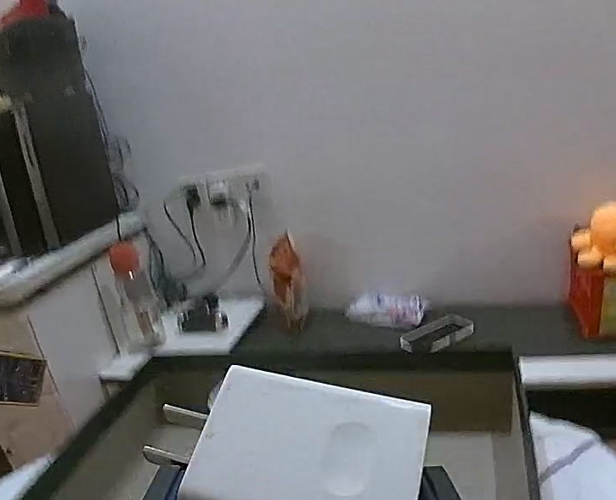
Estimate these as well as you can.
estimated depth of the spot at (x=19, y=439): 105.6 centimeters
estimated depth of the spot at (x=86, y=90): 122.3 centimeters
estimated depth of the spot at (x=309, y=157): 124.5 centimeters
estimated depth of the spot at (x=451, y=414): 33.1 centimeters
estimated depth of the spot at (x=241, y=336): 121.9 centimeters
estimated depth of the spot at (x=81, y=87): 121.3 centimeters
